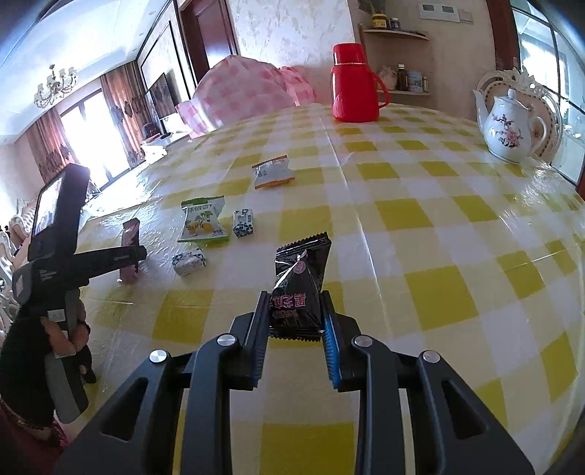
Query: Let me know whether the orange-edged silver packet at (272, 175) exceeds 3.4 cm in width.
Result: Yes.
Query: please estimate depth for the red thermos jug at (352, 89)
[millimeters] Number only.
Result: 475
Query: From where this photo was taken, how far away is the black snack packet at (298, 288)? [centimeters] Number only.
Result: 11.1
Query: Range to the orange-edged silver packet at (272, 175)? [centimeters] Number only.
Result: 31.2
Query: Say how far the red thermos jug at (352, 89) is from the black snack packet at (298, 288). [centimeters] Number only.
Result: 57.9
